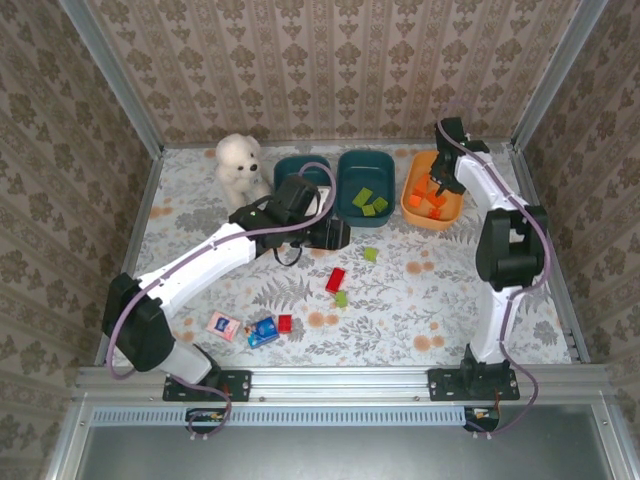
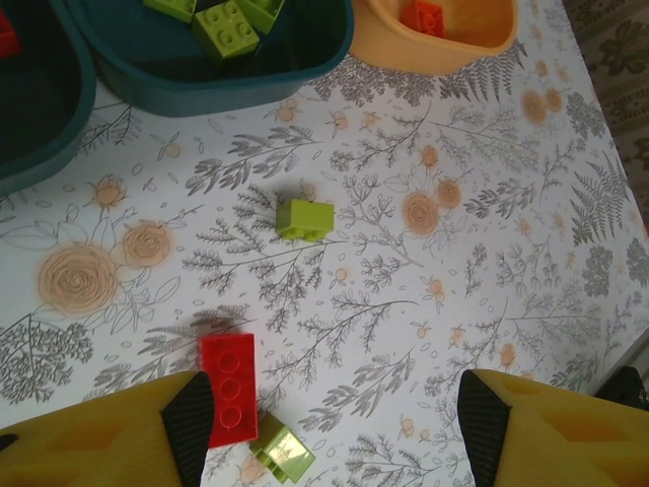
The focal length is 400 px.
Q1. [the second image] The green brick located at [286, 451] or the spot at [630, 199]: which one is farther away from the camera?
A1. The spot at [630, 199]

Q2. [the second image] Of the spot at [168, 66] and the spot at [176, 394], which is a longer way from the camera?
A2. The spot at [168, 66]

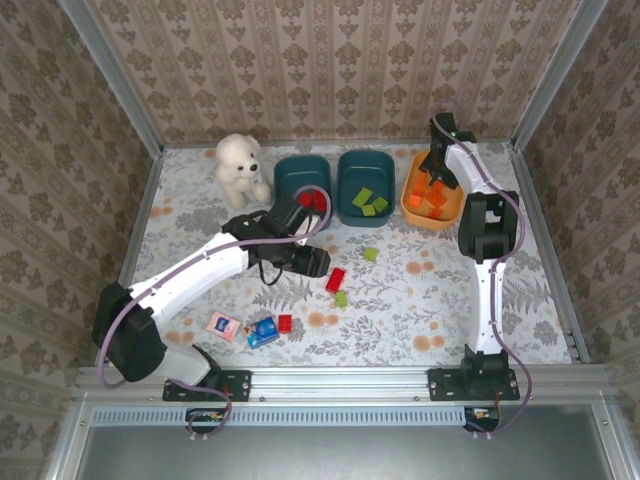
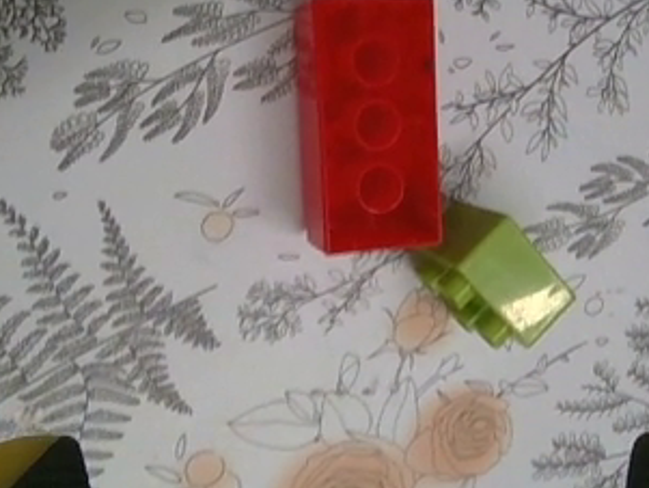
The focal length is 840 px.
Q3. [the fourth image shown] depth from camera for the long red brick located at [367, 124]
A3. ~20.9 centimeters

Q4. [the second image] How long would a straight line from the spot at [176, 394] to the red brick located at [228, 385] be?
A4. ~17.2 centimeters

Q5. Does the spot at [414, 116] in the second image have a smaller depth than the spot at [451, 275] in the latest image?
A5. No

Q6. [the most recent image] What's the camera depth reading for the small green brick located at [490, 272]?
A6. ~21.4 centimeters

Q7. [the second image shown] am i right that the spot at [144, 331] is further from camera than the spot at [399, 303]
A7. No

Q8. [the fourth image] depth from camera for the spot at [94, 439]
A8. ~22.6 centimeters

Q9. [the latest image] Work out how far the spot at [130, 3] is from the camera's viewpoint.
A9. ~21.0 centimeters

